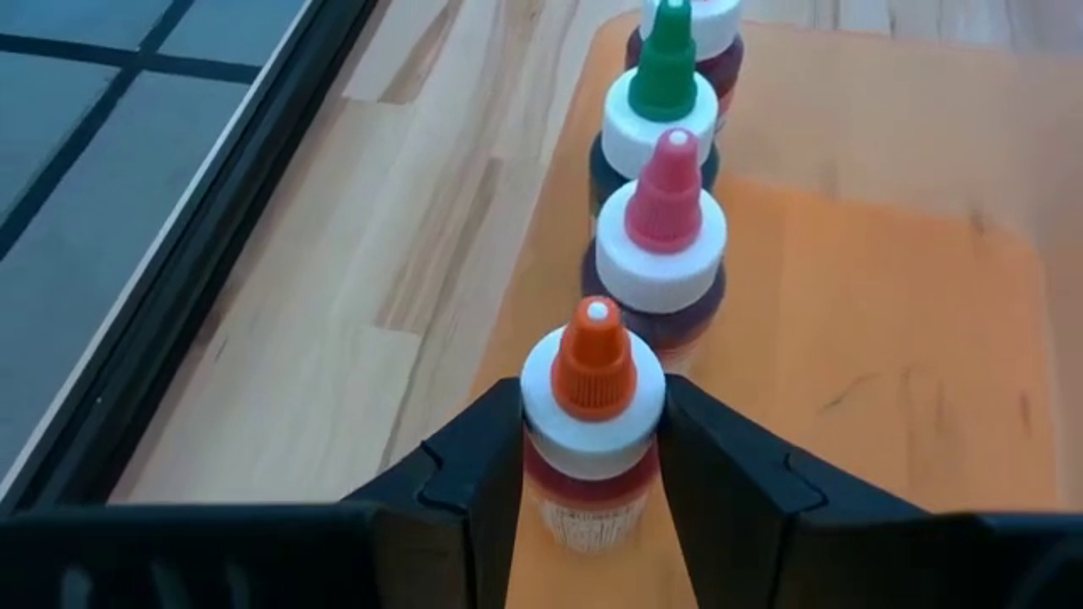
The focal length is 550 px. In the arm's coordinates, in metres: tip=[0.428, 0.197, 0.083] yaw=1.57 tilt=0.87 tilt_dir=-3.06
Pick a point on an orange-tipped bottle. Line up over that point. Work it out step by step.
Orange-tipped bottle: pixel (591, 415)
Where the gripper would land: (595, 405)
Error right in the image ≈ 0.000 m
Error up in the image ≈ -0.008 m
Image right, in the arm's axes = (cos(yaw), sin(yaw)) = (cos(1.57), sin(1.57)) = (0.001, 1.000)
Image up, in the arm's axes = (-sin(yaw), cos(yaw)) = (-1.000, 0.001)
Move = error right · image right + error up · image up = 0.000 · (0.001, 1.000) + (-0.008) · (-1.000, 0.001) = (0.008, 0.000) m
Target = tip + move = (0.428, 0.197) + (0.008, 0.000) = (0.436, 0.197) m
Distance to move = √(0.008² + 0.000²) = 0.008 m
Lined up before the move (within 0.02 m)? 0.008 < 0.02, so yes
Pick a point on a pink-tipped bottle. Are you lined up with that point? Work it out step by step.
Pink-tipped bottle: pixel (660, 239)
Where the gripper would land: (595, 405)
Error right in the image ≈ 0.016 m
Error up in the image ≈ 0.033 m
Image right, in the arm's axes = (cos(yaw), sin(yaw)) = (cos(1.57), sin(1.57)) = (0.001, 1.000)
Image up, in the arm's axes = (-sin(yaw), cos(yaw)) = (-1.000, 0.001)
Move = error right · image right + error up · image up = 0.016 · (0.001, 1.000) + 0.033 · (-1.000, 0.001) = (-0.033, 0.016) m
Target = tip + move = (0.428, 0.197) + (-0.033, 0.016) = (0.395, 0.213) m
Distance to move = √((-0.033)² + 0.016²) = 0.037 m
Lined up (within 0.02 m)? 0.037 ≥ 0.02, so no
